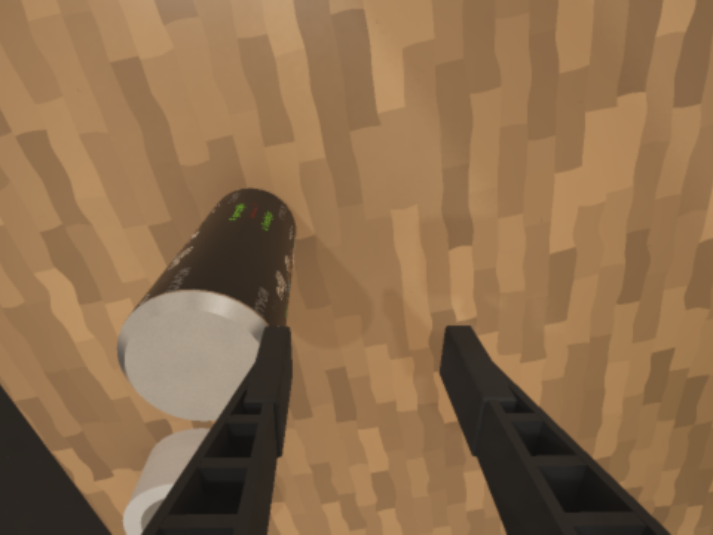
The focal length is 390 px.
Operator: Find how much deeper pixel (618,253) is than pixel (213,387) in this image.
a) 3.0in
b) 2.2in
c) 6.0in
d) 4.3in
Robot: c
Operator: what is distance of the can @ (211,308) to the camera
a) 3.2in
b) 4.4in
Robot: b
Operator: Please give distance of pixel (259,271) from the can @ (211,308).
a) 1.8in
b) 1.2in
c) 0.8in
d) 0.6in
Robot: b
Operator: How far would I have to move to get from pixel (129,180) to pixel (618,253) in a straight line?
a) 12.5in
b) 18.3in
Robot: a
Operator: Can you tell if pixel (129,180) is more than 6in away from the camera?
a) Yes
b) No
Robot: a
Operator: Looking at this photo, what's the depth of pixel (489,115)?
a) 1.0in
b) 2.1in
c) 9.0in
d) 4.3in
Robot: c
